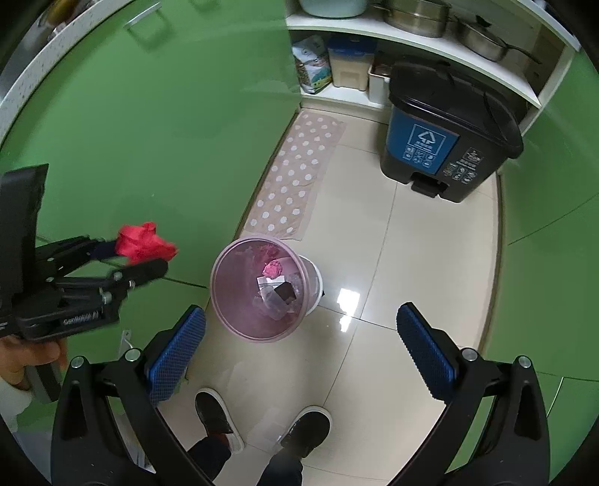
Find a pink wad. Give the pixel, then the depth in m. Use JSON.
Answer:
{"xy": [273, 268], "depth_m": 0.608}

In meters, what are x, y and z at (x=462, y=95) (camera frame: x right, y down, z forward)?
(0.433, -0.391, 0.400)

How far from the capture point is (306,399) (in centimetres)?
60.0

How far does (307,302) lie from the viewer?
39.6 centimetres

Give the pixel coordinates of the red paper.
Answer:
(144, 241)

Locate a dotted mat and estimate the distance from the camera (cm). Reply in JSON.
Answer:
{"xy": [295, 179], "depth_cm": 81.1}

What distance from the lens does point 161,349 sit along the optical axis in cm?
7.0

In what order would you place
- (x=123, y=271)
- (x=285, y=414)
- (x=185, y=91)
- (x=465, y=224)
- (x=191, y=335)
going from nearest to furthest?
(x=191, y=335), (x=123, y=271), (x=185, y=91), (x=285, y=414), (x=465, y=224)

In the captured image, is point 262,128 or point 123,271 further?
point 262,128

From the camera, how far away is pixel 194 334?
0.313ft

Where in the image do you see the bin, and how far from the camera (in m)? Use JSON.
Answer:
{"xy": [224, 310], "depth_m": 0.456}

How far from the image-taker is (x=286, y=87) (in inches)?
26.83

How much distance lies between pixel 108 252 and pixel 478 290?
3.041 ft

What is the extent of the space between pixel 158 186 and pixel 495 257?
1033 millimetres

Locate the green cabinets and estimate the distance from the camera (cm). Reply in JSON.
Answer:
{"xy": [149, 131], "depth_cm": 29.4}

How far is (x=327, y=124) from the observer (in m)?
0.87

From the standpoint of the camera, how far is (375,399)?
569 mm

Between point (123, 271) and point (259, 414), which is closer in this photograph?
point (123, 271)

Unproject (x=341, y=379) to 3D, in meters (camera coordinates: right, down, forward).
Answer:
(0.129, 0.416, 0.605)

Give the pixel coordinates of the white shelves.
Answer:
(374, 27)

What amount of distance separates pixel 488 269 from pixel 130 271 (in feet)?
3.07

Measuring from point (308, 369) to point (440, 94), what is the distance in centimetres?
85.3

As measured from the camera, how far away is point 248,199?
0.74m
